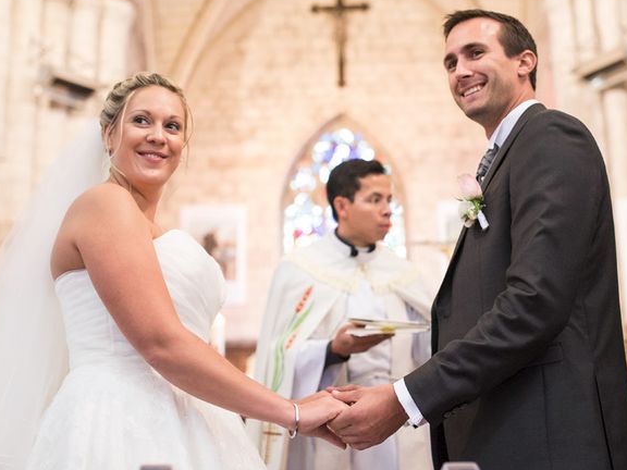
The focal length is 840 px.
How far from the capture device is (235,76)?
13205 millimetres

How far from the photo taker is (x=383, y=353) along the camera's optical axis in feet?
13.8

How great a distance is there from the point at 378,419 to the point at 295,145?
1060 cm

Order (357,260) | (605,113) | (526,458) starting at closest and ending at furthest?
(526,458), (357,260), (605,113)

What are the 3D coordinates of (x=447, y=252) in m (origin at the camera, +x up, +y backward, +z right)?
(-0.20, -9.32, 1.49)

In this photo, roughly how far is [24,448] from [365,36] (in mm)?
11617

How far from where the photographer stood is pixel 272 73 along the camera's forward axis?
13.2m

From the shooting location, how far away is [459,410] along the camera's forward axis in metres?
2.43

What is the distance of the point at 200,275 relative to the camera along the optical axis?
8.16 feet

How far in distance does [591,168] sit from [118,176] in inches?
54.0

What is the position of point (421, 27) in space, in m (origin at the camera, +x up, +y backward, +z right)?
(3.27, -13.26, 1.71)

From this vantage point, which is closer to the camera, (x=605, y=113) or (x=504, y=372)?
(x=504, y=372)

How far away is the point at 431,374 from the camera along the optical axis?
7.36 ft

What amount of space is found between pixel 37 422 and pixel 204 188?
10311mm

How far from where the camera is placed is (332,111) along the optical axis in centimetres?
1297

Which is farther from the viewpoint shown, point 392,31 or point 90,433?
point 392,31

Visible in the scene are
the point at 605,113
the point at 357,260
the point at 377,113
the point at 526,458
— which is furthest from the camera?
the point at 377,113

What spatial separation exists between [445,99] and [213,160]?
366 centimetres

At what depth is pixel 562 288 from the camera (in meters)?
2.14

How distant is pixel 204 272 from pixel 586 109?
23.2 feet

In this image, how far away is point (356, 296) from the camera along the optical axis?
4365 millimetres

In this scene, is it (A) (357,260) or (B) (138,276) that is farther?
(A) (357,260)

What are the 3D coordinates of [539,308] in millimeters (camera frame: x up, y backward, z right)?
(-185, -2121, 568)
